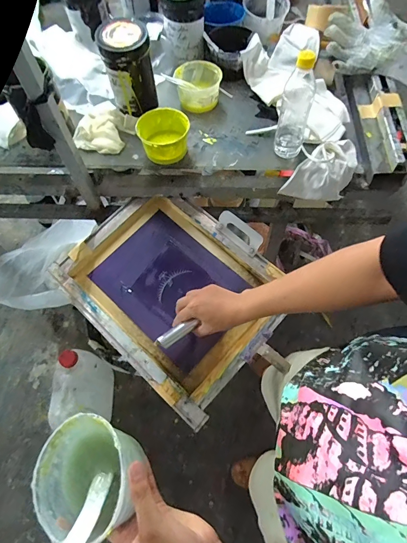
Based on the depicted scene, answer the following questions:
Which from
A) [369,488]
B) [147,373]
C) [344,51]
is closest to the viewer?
[369,488]

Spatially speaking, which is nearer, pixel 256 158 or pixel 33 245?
pixel 256 158

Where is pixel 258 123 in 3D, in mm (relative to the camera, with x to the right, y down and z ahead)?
(139, -370, 831)

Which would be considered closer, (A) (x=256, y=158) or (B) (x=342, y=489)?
(B) (x=342, y=489)

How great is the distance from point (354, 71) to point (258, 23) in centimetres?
32.4

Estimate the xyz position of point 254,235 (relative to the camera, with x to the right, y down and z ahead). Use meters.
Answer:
(0.118, -0.084, 0.768)

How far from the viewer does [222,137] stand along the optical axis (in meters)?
0.82

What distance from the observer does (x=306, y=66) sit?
1.997 feet

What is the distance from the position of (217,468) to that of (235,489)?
9.1 centimetres

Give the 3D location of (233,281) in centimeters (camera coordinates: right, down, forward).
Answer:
(7.2, 2.3, 79.5)

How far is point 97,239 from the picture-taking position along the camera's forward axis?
81.7 centimetres

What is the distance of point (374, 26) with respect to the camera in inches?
34.09

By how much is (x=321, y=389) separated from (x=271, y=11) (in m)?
1.14

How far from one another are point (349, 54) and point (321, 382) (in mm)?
881

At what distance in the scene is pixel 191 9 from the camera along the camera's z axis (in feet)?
2.78

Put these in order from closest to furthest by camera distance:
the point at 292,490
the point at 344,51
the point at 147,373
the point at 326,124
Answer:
the point at 292,490, the point at 147,373, the point at 326,124, the point at 344,51

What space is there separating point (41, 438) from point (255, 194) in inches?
48.19

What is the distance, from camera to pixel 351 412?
313 millimetres

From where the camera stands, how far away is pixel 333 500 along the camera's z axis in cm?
29.6

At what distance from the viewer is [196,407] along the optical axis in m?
0.68

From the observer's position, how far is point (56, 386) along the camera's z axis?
42.80 inches

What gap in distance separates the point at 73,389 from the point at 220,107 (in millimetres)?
966

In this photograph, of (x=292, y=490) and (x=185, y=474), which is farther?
(x=185, y=474)
